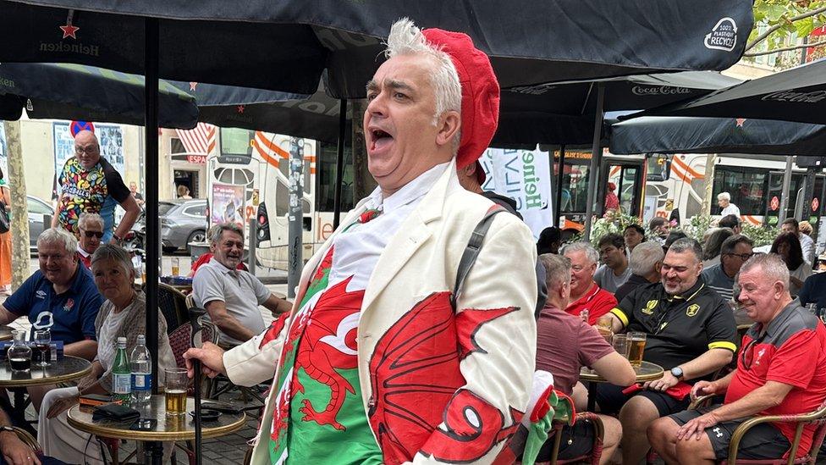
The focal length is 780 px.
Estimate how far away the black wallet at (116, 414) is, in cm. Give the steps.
Edge pixels: (92, 412), (140, 415)
Real size ≈ 19.4 cm
Size in the image = √((140 - 92)² + (415 - 412)²) = 48 px
Depth = focal length · real size / size in the image = 780 · 19.4 / 48 = 315.2 cm
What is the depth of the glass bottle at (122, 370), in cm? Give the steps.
Edge pixels: (121, 337), (121, 403)
Real size ≈ 29.2 cm
Size in the image = 403 - 337 = 66 px
Depth = focal length · real size / size in the image = 780 · 29.2 / 66 = 345.1 cm
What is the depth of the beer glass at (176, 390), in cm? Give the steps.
Edge pixels: (177, 367), (175, 414)
Real size ≈ 19.8 cm
Size in the image = √((177 - 175)² + (414 - 367)²) = 47 px
Depth = focal length · real size / size in the image = 780 · 19.8 / 47 = 328.6 cm
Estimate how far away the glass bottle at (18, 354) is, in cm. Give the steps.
Edge pixels: (20, 331), (17, 372)
Real size ≈ 20.8 cm
Size in the image = √((20 - 17)² + (372 - 331)²) = 41 px
Depth = focal length · real size / size in the image = 780 · 20.8 / 41 = 395.7 cm
